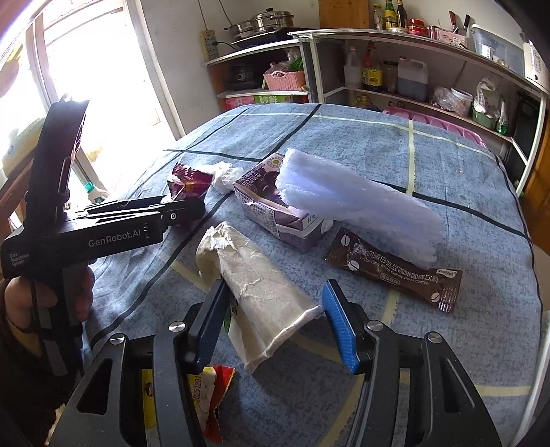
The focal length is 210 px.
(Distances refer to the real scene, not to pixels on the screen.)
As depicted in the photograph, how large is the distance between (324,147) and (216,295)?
216 mm

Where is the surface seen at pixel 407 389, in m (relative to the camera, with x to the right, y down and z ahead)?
(0.072, 0.088, 0.071)

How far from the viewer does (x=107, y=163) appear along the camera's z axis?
7.010ft

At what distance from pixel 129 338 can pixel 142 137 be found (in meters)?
2.808

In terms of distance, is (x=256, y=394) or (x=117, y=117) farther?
(x=117, y=117)

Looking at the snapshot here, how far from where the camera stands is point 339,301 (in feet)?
0.298

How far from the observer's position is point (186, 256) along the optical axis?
16.6 cm

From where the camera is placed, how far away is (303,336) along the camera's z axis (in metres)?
0.108

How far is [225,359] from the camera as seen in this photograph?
0.347ft

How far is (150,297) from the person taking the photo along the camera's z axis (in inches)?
5.63

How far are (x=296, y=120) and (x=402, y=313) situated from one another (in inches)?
12.40

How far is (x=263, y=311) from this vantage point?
9.1 centimetres

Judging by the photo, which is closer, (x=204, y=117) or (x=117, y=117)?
(x=204, y=117)

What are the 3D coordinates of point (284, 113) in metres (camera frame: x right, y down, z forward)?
(0.017, -0.200, 0.353)

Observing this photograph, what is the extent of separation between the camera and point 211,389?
8.4 cm

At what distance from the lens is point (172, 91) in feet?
3.204

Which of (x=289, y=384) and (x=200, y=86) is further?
(x=200, y=86)

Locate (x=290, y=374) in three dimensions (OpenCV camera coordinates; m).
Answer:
(0.009, 0.081, 0.093)

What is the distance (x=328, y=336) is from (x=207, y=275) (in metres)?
0.082

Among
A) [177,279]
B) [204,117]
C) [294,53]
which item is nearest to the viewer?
[177,279]

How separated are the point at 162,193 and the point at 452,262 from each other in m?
0.306

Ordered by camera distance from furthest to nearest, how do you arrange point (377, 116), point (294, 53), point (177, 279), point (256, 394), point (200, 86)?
point (200, 86)
point (294, 53)
point (377, 116)
point (177, 279)
point (256, 394)

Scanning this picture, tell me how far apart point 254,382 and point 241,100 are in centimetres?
137.7
